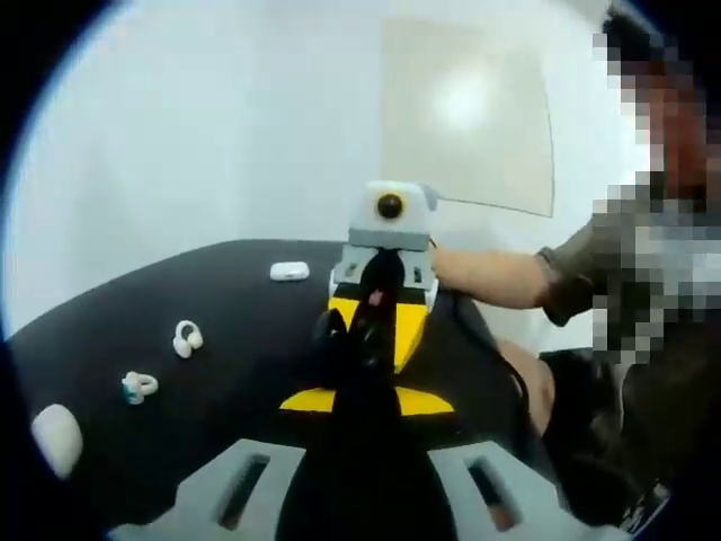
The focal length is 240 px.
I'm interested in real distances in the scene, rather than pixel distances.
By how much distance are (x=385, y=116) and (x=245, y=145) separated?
1.599ft

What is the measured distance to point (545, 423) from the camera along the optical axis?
0.614ft

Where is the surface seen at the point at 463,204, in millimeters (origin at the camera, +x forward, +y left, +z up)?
(632, -278, 209)

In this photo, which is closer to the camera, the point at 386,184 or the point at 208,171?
the point at 386,184

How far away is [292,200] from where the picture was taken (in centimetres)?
70.1

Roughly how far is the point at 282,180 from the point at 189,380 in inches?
27.57

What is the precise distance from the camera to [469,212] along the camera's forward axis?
2.083 ft

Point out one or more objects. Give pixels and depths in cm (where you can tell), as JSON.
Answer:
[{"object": "black table", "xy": [113, 327]}, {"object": "black tabletop", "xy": [169, 304], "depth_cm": 22.0}, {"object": "plain white wall", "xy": [203, 124], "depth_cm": 47.3}, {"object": "pale rectangular panel", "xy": [468, 113], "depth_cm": 53.9}]

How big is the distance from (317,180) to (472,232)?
1.611ft

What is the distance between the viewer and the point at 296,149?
2.130 ft

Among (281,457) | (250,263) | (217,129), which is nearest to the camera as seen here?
(281,457)

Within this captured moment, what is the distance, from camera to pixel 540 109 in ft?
1.54

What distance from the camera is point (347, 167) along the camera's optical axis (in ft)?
2.12

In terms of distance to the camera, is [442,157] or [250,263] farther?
[442,157]

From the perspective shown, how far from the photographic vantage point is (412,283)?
18.0 centimetres

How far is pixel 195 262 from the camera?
43.1 cm

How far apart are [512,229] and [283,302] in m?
0.67

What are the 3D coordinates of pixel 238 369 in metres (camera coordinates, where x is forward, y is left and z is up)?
(0.139, 0.090, -0.064)
